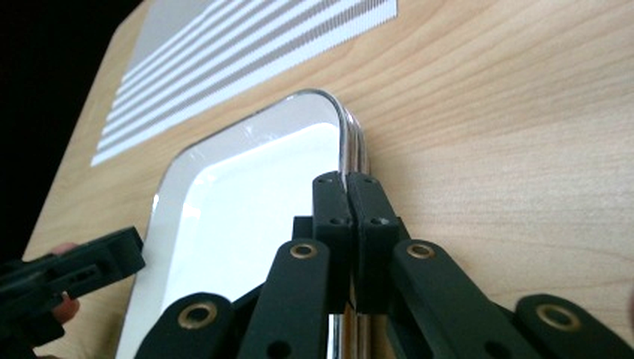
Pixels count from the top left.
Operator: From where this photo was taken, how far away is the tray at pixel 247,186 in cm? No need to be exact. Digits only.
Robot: 19
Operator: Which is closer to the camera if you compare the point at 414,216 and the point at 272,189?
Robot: point at 414,216
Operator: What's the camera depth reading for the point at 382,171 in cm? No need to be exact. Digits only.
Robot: 15
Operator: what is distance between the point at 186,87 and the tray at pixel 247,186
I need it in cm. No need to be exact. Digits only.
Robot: 18
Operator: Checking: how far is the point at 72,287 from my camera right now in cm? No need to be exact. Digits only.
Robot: 18
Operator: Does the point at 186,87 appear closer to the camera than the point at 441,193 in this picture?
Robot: nope
